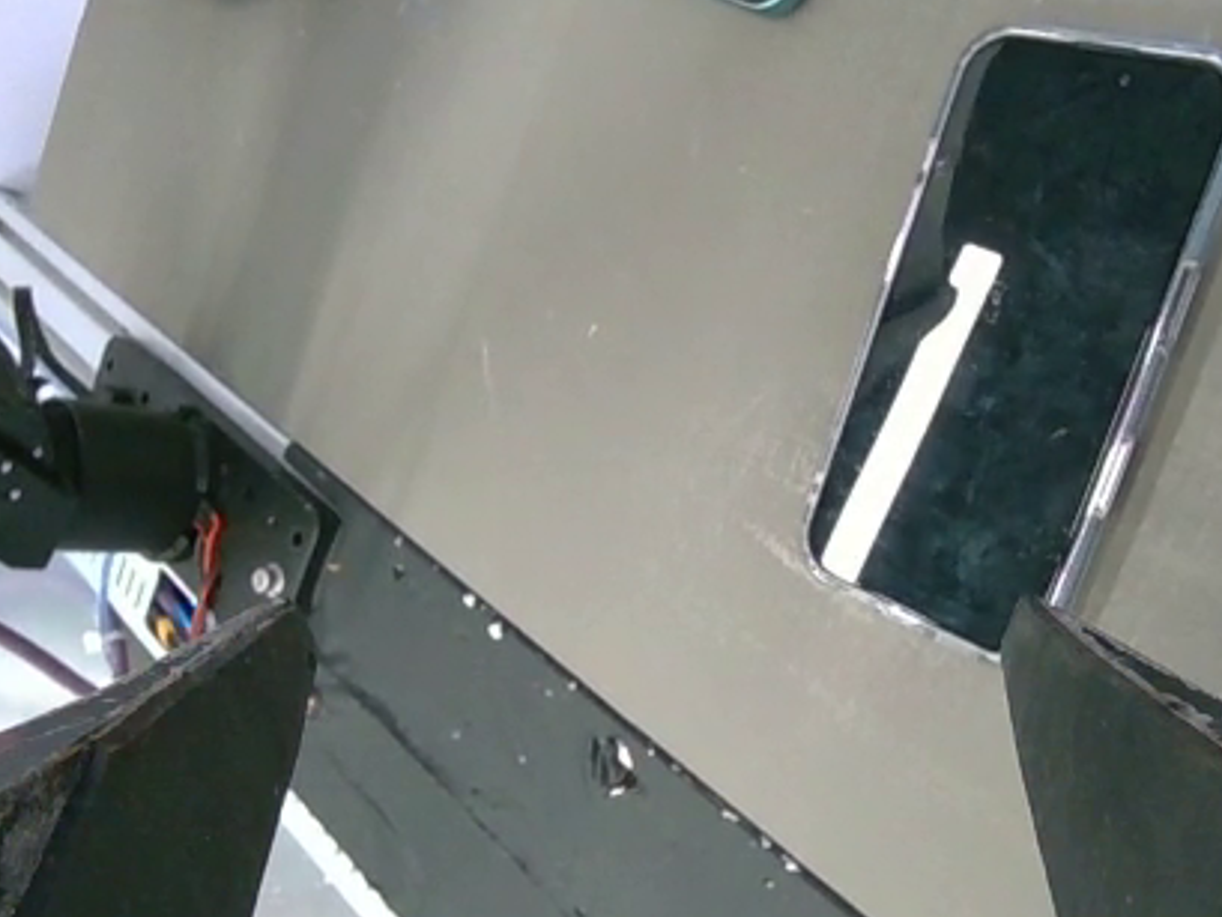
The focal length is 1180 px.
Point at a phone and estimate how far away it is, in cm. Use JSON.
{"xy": [1089, 153], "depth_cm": 27.9}
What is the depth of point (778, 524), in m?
0.336
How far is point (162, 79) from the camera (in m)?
0.571
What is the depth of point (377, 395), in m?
0.451
